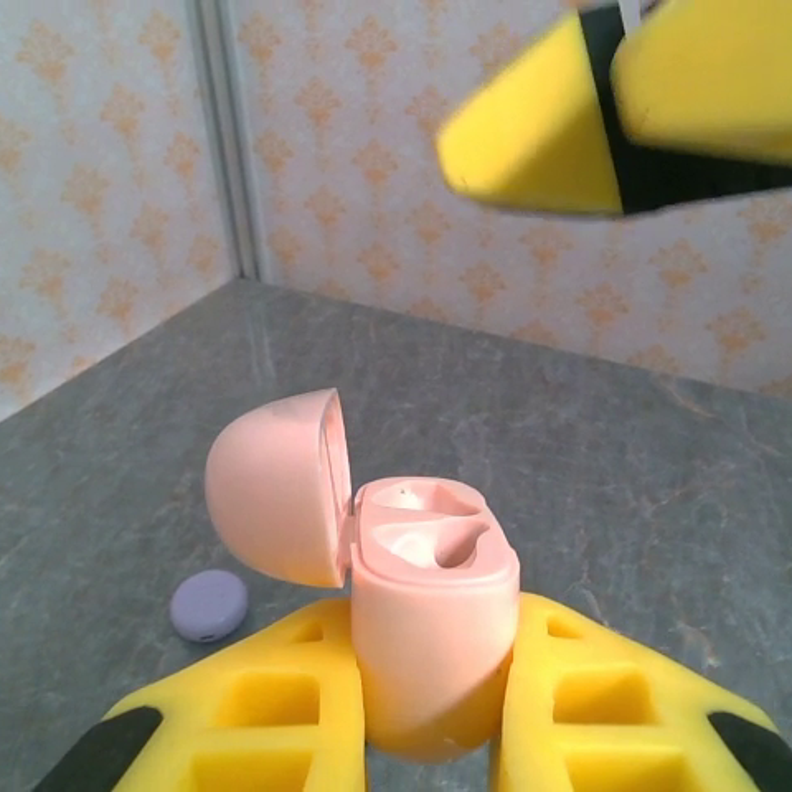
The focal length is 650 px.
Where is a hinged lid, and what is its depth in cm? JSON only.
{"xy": [278, 466], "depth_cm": 7.3}
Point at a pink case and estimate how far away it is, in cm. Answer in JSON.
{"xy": [421, 611], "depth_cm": 6.7}
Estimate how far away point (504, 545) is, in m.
0.078
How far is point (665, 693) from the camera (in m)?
0.062
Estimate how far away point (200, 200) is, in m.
0.808
